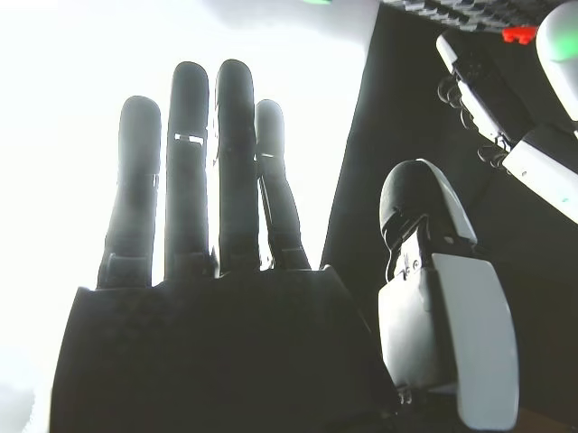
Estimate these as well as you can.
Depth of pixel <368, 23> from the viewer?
Maybe 0.422m.

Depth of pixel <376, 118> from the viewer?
Maybe 0.488m.

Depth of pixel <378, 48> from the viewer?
Maybe 0.446m.

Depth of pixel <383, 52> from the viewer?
Maybe 0.450m.

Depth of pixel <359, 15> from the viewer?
Maybe 0.411m.

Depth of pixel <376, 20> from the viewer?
Maybe 0.426m.

